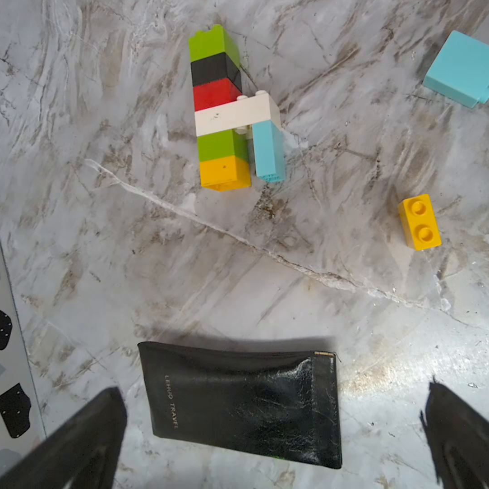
After turning the picture upside down, would the light blue brick at x=464, y=68 end up nearer the bottom edge than the yellow brick at x=420, y=222?
a. yes
b. no
=> a. yes
A crop window starts centred on the image; to move it farther from the light blue brick at x=464, y=68, should it slide right or left?
a. right
b. left
=> b. left
Suppose another picture is butted against this photo's right edge. Is the light blue brick at x=464, y=68 nearer that shared border than the opposite edge?
a. no
b. yes
=> b. yes
